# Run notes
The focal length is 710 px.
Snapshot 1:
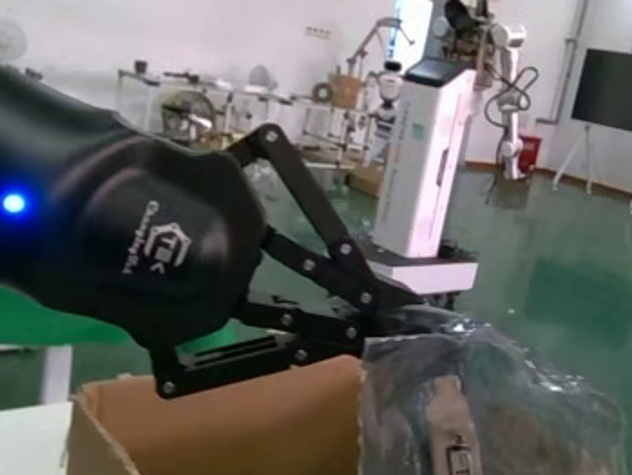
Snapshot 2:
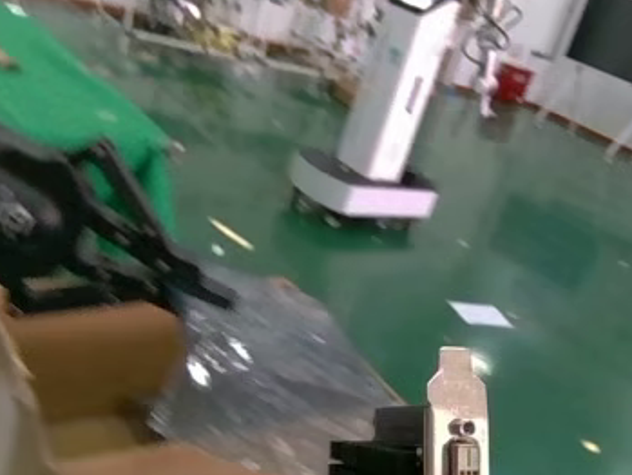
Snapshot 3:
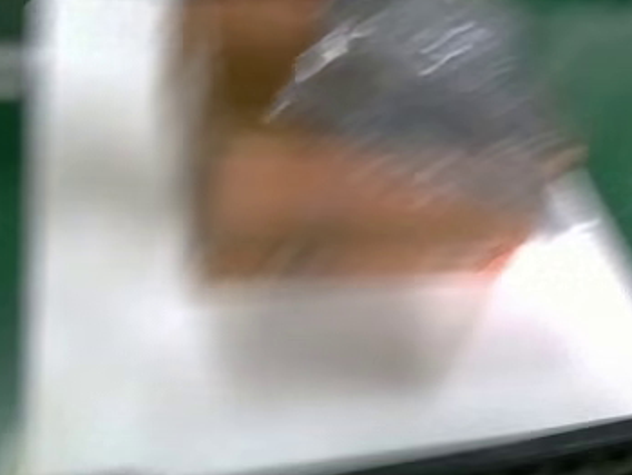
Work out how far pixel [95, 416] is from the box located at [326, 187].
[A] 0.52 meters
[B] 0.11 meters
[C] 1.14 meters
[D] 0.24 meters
D
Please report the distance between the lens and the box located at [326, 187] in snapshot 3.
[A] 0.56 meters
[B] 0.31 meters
A
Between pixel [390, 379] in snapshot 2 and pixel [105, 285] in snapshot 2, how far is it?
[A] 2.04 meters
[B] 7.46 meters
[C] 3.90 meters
A
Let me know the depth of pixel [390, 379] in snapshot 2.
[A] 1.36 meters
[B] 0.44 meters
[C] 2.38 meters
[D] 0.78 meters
C
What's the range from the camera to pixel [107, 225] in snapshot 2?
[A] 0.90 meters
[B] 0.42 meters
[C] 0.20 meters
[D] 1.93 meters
B
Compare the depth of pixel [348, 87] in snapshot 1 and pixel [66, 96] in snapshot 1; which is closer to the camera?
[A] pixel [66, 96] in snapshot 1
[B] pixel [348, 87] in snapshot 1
A
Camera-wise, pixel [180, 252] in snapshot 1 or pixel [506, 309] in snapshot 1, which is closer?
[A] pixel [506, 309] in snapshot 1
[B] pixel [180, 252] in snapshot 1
B
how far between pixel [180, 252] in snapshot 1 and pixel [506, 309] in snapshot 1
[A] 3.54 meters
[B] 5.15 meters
A
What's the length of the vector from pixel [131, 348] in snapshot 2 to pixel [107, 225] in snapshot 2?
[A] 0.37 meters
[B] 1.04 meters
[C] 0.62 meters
A
